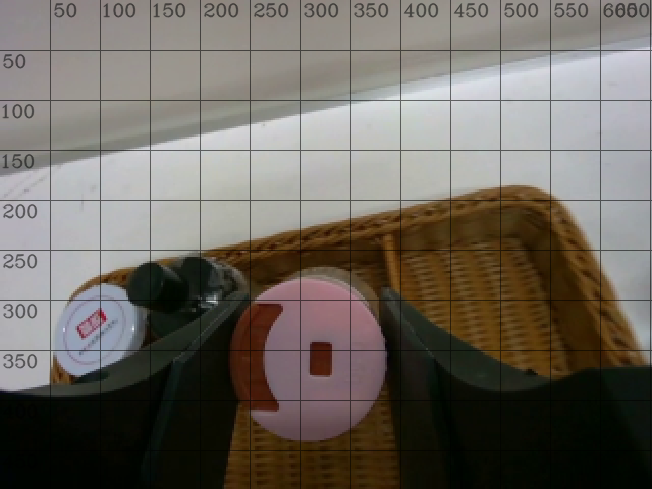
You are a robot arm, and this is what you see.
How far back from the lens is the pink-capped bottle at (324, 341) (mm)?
113 millimeters
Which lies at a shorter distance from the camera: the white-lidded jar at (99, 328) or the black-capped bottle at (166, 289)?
the black-capped bottle
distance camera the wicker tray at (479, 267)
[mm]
317 millimeters
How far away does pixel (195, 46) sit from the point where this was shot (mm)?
392 millimeters
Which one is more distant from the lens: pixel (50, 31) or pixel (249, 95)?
pixel (249, 95)
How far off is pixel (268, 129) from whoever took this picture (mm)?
436 millimeters
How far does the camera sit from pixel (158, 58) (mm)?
405 millimeters
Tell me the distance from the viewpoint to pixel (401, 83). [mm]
427 millimeters
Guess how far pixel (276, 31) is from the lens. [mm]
382 millimeters
